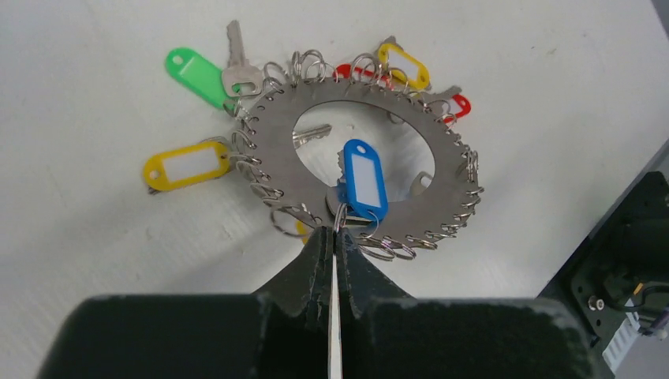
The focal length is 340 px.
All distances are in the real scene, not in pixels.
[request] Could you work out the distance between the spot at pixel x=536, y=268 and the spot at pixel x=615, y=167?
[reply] 16cm
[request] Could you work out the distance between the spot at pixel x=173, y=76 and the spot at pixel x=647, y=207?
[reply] 47cm
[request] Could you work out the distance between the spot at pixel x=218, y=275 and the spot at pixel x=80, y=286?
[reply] 7cm
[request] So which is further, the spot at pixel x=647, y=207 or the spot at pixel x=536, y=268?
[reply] the spot at pixel x=647, y=207
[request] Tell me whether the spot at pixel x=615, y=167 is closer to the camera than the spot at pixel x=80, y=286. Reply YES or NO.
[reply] NO
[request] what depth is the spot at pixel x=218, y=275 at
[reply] 20cm
